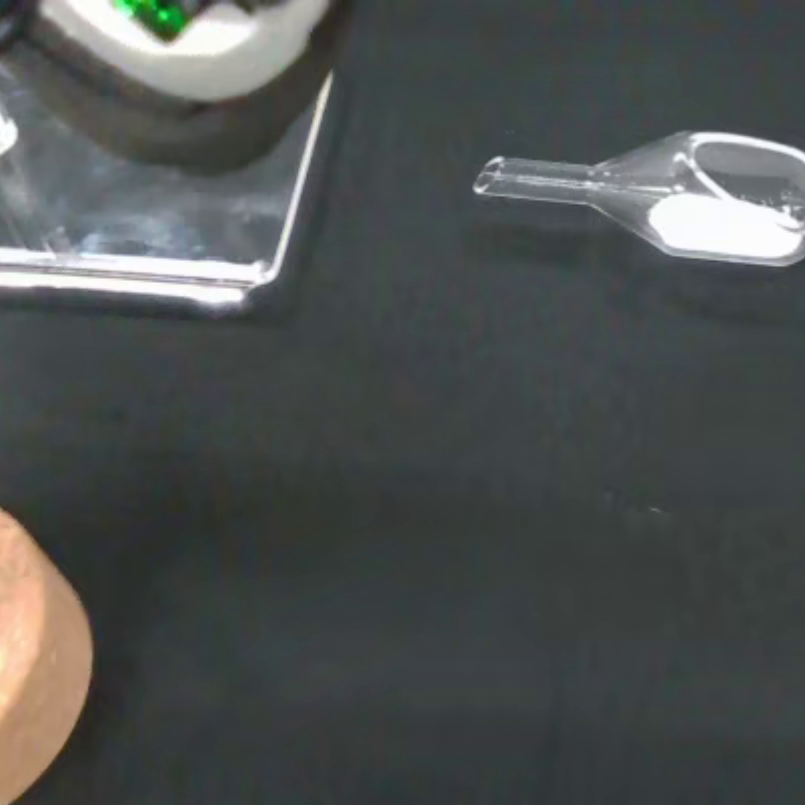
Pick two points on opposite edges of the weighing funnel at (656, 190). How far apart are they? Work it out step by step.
Actual size ≈ 3.1 cm
Edges: (651, 245), (661, 138)
Apparent size = √((661 - 651)² + (245 - 138)²) = 107 px
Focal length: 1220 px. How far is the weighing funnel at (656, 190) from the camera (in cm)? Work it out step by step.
Depth = focal length × actual size / apparent size = 1220 × 3.1 / 107 = 35.3 cm
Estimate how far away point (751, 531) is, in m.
0.32
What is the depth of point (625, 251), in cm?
36.7
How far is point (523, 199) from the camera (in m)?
0.38
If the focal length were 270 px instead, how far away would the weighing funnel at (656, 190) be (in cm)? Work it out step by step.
Depth = focal length × actual size / apparent size = 270 × 3.1 / 107 = 7.8 cm
